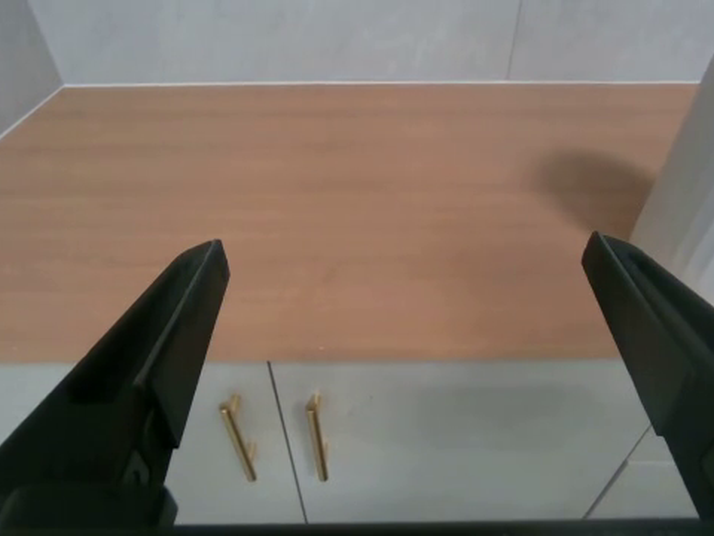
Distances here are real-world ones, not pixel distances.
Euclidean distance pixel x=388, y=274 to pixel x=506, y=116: 16 inches
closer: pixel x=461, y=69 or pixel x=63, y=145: Pixel x=63, y=145
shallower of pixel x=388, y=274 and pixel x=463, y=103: Pixel x=388, y=274
